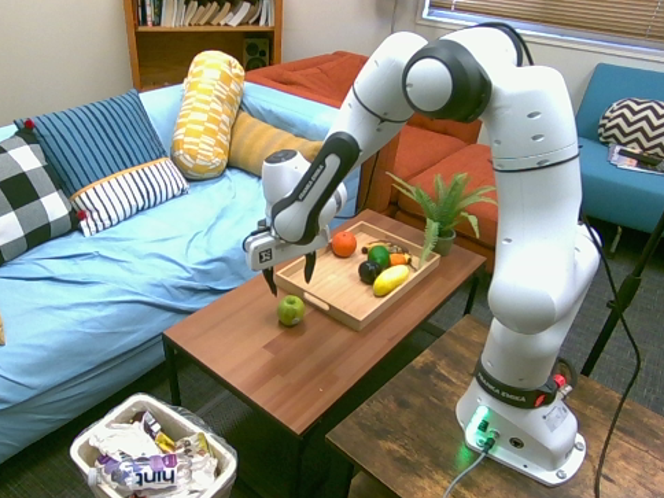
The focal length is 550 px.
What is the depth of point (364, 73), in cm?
85.1
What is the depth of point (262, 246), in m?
1.181
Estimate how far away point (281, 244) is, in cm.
120.5
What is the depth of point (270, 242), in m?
1.184
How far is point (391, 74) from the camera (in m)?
0.814
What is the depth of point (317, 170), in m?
0.935
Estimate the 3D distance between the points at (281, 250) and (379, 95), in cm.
45.7
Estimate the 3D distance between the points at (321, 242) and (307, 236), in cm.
23.5
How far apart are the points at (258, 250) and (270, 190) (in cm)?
14.4
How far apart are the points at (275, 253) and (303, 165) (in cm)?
21.9
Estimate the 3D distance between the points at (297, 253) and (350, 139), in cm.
39.0
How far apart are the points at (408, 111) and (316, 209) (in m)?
0.226
